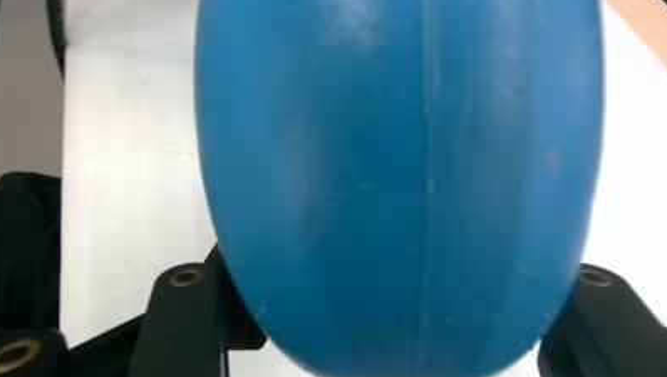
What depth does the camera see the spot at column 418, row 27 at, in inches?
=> 1.8 inches.
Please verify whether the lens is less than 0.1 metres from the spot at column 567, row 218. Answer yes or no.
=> Yes.
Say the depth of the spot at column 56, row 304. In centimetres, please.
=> 33.0 centimetres.
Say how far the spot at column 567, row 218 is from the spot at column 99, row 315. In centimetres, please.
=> 24.7 centimetres.
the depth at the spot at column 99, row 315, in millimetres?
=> 215 millimetres.
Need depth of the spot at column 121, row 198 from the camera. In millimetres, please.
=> 249 millimetres.
